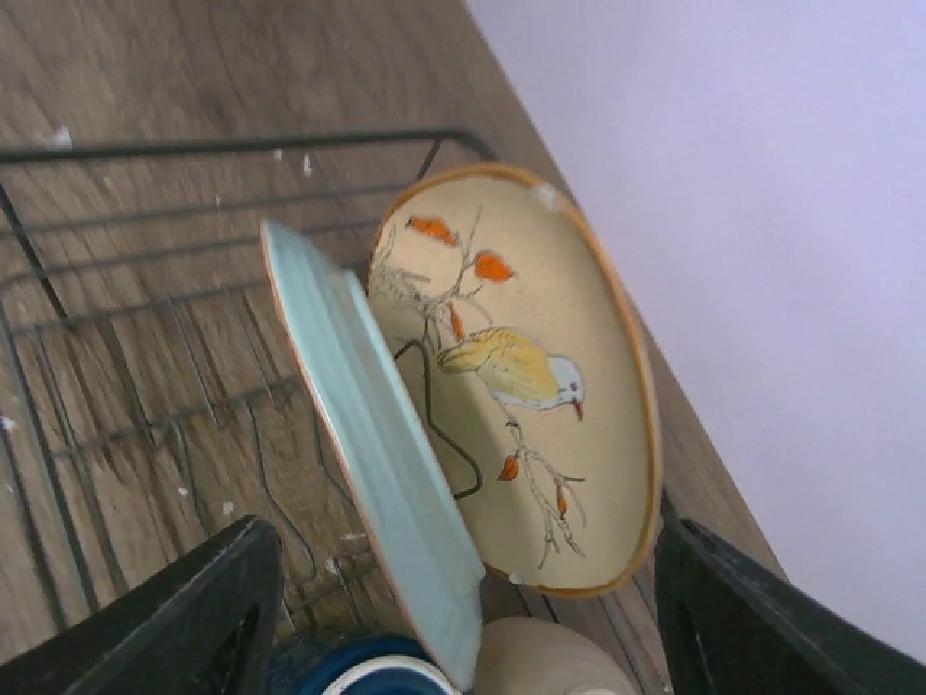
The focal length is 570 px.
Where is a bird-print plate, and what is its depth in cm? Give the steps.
Pixel: (502, 310)
Edges: (443, 174), (621, 581)
Span in the image = √((621 − 443)² + (581 − 174)²) = 444 px
Physical span ≈ 18.0 cm
Distance from the camera = focal length × physical span ÷ span in the image = 570 × 18.0 ÷ 444 = 23.1 cm
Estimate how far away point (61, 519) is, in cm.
25.1
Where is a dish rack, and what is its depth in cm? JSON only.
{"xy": [159, 416], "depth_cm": 28.7}
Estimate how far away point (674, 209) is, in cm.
44.4
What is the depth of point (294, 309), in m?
0.157
